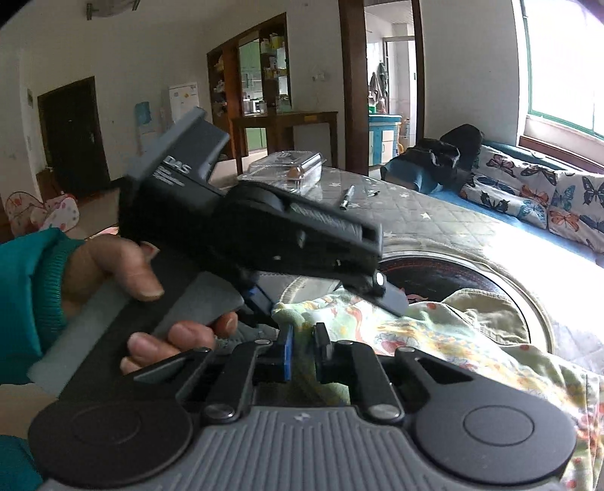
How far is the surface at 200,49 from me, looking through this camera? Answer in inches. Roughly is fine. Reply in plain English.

Along the camera's viewing axis, the surface at 200,49 is 138in out.

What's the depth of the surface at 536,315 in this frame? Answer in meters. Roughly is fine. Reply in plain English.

The distance between the lens and the surface at 536,315 is 0.24m.

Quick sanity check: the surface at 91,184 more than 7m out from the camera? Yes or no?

no

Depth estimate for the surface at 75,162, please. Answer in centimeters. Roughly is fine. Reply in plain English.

The surface at 75,162 is at a depth of 317cm.

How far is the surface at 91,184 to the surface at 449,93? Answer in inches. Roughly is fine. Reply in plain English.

From the surface at 91,184 to the surface at 449,93 it is 196in.

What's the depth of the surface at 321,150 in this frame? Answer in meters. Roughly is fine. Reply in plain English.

In this image, the depth of the surface at 321,150 is roughly 2.83m.

